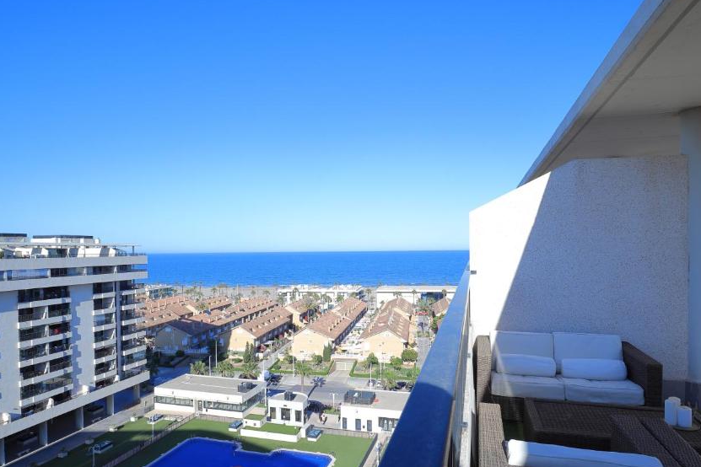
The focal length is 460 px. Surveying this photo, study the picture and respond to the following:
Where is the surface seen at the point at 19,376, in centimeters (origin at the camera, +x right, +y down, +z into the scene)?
(-1204, 522, 1646)

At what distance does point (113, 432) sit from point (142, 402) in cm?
378

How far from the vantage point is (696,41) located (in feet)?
9.30

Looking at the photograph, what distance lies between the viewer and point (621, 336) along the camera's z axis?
15.9 feet

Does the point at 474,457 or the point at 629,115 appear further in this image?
the point at 629,115

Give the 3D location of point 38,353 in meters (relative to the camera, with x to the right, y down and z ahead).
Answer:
(-11.99, 4.63, 17.41)

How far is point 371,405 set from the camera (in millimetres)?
17895

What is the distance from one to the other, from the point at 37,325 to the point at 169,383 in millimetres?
6249

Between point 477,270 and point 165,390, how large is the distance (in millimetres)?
19331

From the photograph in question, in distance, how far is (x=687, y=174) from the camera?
4.65 m

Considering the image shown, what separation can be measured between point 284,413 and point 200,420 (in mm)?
3723

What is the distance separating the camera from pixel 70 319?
18.7 m

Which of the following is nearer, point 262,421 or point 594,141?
point 594,141

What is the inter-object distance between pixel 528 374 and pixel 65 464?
1739 centimetres

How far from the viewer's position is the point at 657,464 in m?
1.88

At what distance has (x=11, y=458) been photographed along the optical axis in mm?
16217

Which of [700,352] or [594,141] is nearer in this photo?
[700,352]

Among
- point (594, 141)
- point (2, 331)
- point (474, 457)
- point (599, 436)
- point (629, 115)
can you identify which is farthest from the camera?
point (2, 331)

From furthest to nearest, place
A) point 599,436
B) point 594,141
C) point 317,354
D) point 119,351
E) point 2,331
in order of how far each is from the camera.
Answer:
1. point 317,354
2. point 119,351
3. point 2,331
4. point 594,141
5. point 599,436

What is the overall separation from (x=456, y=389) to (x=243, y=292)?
75011mm

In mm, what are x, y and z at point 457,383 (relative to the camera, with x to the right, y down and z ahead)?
(326, 459, 1384)

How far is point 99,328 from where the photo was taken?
788 inches

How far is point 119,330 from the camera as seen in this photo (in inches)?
835
